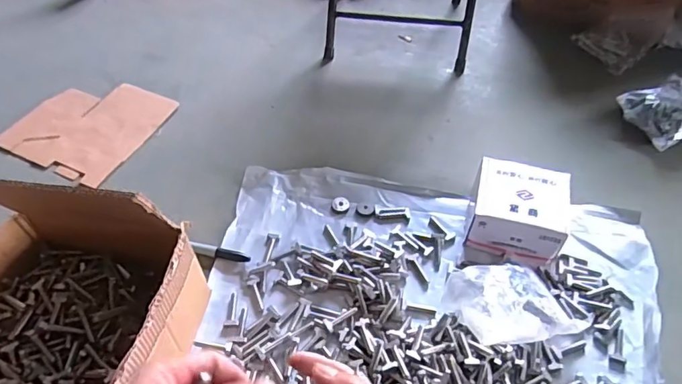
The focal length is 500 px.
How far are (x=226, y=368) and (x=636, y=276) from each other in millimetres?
733

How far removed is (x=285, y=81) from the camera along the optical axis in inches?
44.22

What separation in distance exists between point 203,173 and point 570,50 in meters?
0.93

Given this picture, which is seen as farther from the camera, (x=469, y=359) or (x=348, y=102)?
(x=348, y=102)

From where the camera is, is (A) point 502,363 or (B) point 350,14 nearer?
(A) point 502,363

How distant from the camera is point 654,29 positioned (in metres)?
1.18

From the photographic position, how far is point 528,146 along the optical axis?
1.00 meters

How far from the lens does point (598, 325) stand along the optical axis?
0.76 m

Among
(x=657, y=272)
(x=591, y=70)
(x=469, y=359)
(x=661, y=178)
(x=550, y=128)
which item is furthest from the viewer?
(x=591, y=70)

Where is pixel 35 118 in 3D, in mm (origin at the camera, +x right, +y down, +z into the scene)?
(-627, -151, 1031)

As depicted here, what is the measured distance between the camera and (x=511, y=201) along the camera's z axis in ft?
2.63

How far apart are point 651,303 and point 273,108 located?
2.512ft

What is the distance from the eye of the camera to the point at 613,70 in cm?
117.9

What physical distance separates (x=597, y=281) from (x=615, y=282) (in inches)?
1.57

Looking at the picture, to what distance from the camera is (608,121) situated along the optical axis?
3.387ft

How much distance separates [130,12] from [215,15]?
0.23 metres

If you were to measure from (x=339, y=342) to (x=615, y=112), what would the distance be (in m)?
0.76

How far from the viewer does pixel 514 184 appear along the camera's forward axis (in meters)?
0.82

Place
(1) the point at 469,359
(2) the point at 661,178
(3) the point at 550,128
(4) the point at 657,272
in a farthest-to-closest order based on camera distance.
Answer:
(3) the point at 550,128 → (2) the point at 661,178 → (4) the point at 657,272 → (1) the point at 469,359

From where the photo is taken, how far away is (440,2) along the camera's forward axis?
52.81 inches

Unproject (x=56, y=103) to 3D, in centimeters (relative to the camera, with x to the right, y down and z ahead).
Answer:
(-60.0, -18.7, 105.7)

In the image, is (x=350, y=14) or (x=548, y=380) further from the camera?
(x=350, y=14)

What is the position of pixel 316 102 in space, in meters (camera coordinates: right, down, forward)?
(-0.053, -0.193, 1.082)
